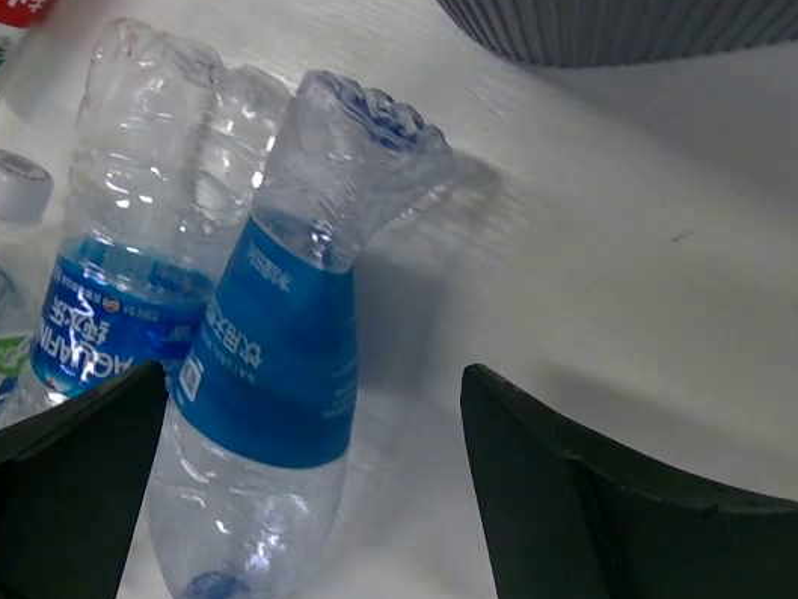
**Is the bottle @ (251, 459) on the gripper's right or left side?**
The answer is left.

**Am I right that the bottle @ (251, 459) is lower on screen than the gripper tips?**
Yes.

